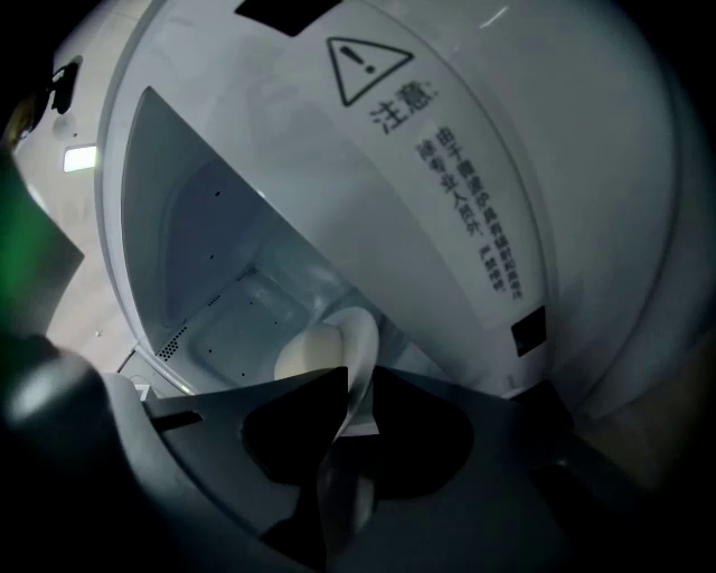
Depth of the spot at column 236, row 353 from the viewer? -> 8.8 inches
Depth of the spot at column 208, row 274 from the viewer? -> 7.9 inches
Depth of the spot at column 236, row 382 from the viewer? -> 7.7 inches
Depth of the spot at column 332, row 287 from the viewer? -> 13.7 inches
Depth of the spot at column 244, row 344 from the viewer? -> 9.6 inches
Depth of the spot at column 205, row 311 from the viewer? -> 8.4 inches
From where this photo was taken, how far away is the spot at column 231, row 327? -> 9.5 inches
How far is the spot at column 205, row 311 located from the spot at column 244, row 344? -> 3.3 inches
